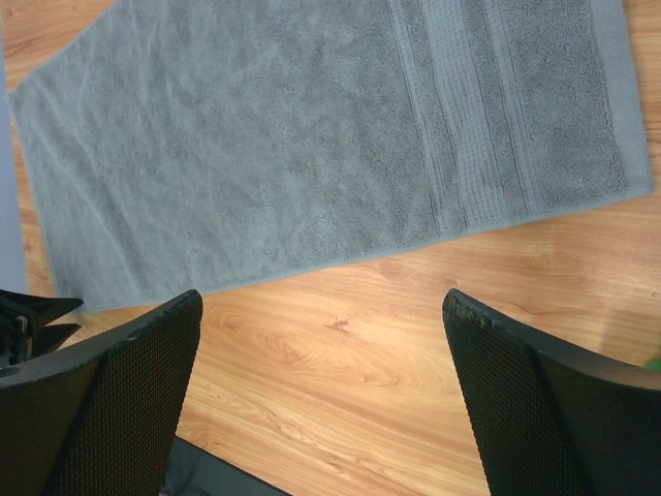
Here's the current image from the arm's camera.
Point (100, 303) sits 55.8 cm from the camera.
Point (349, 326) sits 35.9 cm from the camera.
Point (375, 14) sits 30.9 cm from the camera.
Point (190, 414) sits 49.2 cm from the camera.
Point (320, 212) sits 35.8 cm from the camera.
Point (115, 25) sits 46.4 cm from the camera.
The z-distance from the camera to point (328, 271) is 36.3 cm.
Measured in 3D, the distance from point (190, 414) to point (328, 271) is 28.3 cm.
